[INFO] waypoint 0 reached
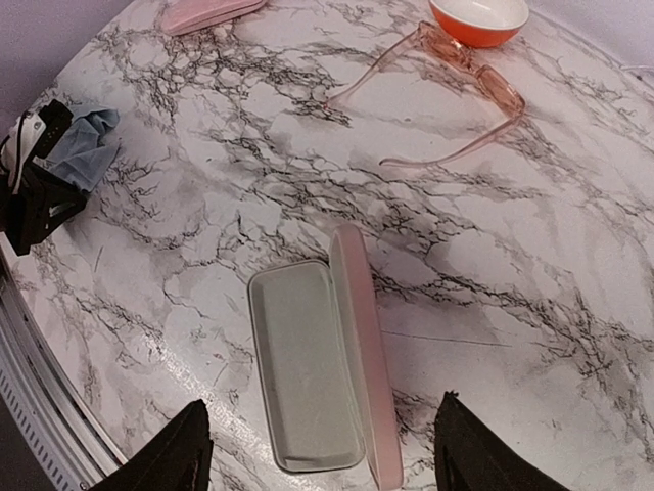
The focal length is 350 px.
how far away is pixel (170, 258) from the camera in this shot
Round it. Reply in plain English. Maybe 12 inches.
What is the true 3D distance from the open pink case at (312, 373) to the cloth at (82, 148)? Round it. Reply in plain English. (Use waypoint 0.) I'd say 16 inches.
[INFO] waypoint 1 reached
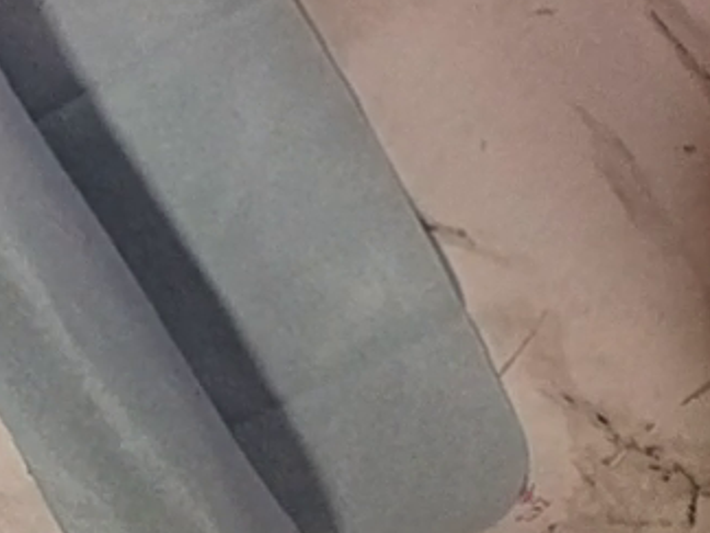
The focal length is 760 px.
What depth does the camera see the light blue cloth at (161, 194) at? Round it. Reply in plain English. About 4 inches.
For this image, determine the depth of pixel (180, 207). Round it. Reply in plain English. Its depth is about 4 inches.
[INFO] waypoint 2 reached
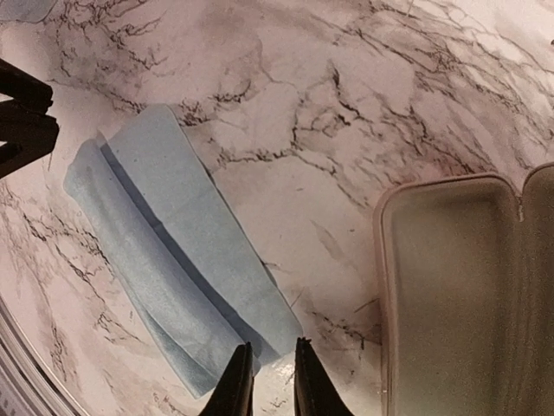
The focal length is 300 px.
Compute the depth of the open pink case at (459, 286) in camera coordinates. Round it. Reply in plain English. Roughly 4 inches from the viewpoint.
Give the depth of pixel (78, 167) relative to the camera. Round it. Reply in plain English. Depth: 6 inches.
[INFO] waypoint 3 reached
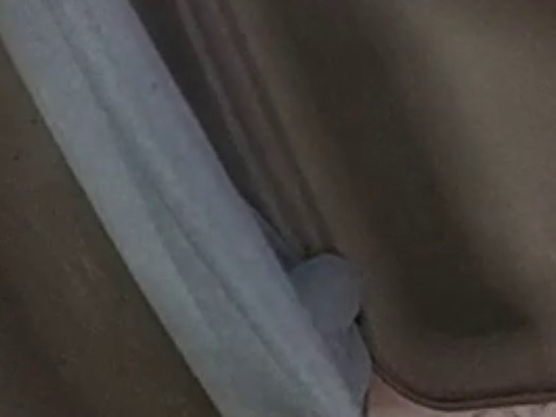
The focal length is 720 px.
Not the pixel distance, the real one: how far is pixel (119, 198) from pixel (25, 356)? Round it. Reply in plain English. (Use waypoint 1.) It's about 1 inch.
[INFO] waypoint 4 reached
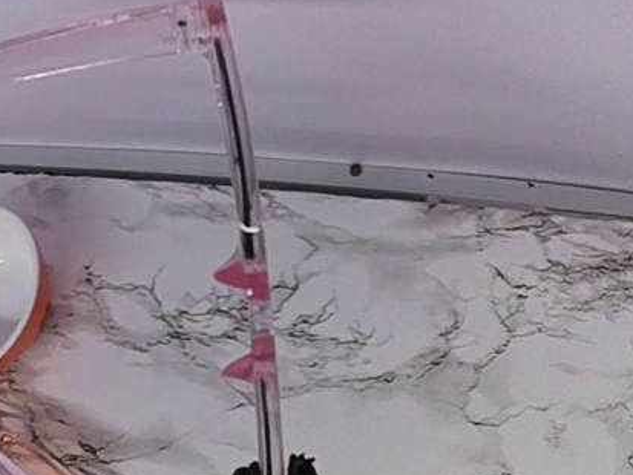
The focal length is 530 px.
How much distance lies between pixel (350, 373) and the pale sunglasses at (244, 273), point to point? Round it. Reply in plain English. 4 inches
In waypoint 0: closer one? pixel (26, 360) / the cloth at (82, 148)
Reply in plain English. Pixel (26, 360), it seems.
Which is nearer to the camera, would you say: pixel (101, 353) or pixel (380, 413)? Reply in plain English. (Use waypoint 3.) That would be pixel (101, 353).
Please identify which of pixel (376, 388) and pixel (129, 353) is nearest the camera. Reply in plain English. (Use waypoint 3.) It's pixel (129, 353).
